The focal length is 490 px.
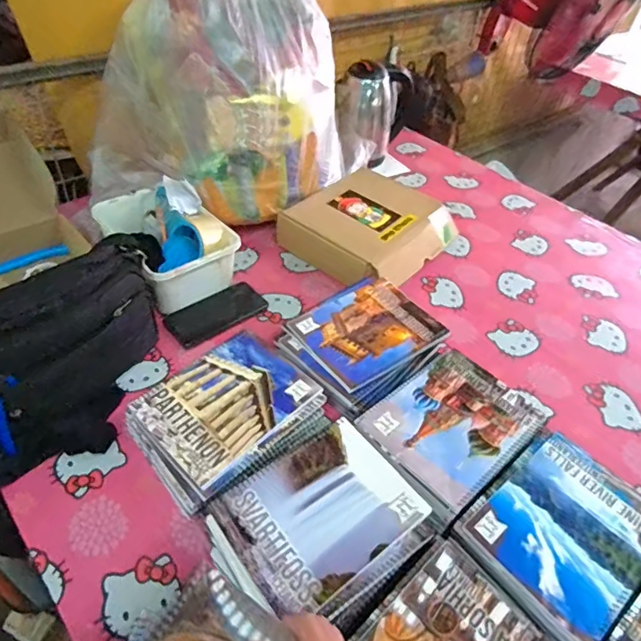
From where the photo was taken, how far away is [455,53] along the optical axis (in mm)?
1615

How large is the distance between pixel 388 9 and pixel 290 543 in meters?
1.43

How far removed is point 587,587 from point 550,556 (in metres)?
0.04

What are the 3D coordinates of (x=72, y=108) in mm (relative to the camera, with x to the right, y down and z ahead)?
(-528, -451, 1010)

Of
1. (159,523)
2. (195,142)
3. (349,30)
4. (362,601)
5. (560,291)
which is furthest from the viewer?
(349,30)

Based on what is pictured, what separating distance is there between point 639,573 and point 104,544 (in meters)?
0.57

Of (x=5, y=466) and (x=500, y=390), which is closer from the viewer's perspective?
(x=5, y=466)

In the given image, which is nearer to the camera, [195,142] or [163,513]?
[163,513]

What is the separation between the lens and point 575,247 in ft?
3.44

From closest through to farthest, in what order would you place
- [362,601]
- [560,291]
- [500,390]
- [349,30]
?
[362,601] < [500,390] < [560,291] < [349,30]

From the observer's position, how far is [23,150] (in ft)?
2.93

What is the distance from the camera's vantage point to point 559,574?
518mm

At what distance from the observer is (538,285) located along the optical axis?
3.106ft

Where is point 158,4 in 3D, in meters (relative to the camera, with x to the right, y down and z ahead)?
(-0.274, -0.531, 0.802)

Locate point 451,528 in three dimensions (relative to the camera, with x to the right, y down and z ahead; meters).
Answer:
(0.140, 0.224, 0.544)

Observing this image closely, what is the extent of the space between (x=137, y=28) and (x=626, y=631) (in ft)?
3.50

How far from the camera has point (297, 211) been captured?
901 mm

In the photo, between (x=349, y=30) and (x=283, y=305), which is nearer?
(x=283, y=305)

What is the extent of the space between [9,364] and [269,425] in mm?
310

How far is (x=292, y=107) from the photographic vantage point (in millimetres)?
858

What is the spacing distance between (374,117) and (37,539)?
3.417 feet

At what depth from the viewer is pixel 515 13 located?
5.177 ft

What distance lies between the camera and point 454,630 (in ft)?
1.56
